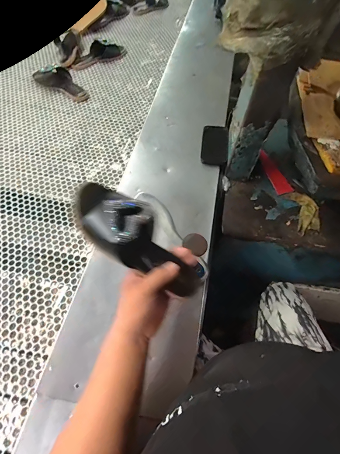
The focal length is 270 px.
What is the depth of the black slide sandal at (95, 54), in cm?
99.3
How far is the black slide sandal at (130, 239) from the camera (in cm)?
38.2
